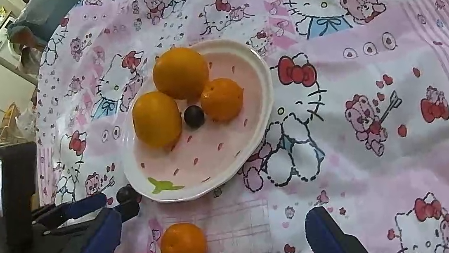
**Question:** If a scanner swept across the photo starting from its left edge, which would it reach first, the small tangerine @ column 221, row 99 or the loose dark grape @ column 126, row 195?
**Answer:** the loose dark grape

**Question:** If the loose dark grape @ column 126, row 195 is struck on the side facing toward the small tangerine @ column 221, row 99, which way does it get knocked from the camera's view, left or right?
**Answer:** left

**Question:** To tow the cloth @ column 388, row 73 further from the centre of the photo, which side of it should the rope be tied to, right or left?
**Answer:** right

